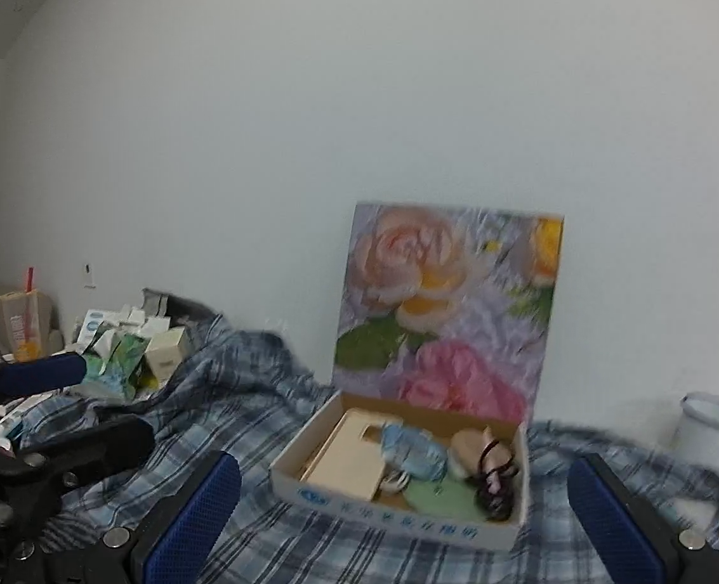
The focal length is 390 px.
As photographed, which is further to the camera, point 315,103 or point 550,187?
point 315,103

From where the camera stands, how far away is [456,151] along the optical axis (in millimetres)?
518

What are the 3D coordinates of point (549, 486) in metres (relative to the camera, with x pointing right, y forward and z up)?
(0.205, 0.349, -0.208)

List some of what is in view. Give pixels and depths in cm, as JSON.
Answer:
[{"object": "white mug", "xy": [711, 426], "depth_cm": 29.6}, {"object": "beige phone case", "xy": [349, 454], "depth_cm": 38.8}, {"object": "blue tissue pack", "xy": [412, 448], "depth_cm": 36.4}, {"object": "beige round puff", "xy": [469, 445], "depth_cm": 37.6}, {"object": "flower painting", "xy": [447, 312], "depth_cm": 50.1}, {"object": "shallow cardboard box", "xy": [390, 518], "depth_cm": 29.4}]

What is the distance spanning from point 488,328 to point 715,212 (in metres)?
0.38

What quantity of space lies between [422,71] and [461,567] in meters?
0.62

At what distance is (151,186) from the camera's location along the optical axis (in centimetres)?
78.7

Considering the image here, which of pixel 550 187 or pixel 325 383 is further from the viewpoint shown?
pixel 325 383

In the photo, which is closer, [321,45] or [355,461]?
[355,461]

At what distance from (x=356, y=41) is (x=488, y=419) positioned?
2.007 ft

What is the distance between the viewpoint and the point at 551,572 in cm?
23.4

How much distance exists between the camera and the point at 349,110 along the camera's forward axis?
0.58m

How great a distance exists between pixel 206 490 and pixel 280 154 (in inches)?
24.82

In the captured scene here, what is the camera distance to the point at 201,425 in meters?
0.44

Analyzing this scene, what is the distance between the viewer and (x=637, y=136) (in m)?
0.41

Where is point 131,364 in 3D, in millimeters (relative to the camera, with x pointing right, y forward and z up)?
(-343, 503, -95)

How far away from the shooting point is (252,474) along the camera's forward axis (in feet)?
1.24

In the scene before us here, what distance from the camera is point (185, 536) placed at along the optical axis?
68mm
